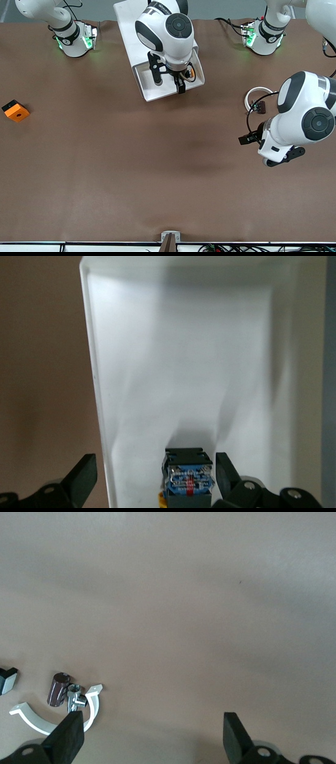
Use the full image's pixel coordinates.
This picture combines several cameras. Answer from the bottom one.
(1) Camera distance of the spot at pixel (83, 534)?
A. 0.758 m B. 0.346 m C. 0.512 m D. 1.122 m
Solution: B
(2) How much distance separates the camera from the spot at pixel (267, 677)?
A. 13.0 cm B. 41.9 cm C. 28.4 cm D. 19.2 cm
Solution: B
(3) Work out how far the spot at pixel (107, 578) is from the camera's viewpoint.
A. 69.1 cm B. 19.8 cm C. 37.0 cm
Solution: C
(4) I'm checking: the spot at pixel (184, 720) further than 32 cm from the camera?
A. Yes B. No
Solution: A
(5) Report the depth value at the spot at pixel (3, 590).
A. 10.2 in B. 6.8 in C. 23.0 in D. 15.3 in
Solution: D
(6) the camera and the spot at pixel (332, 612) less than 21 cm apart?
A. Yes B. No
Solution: B
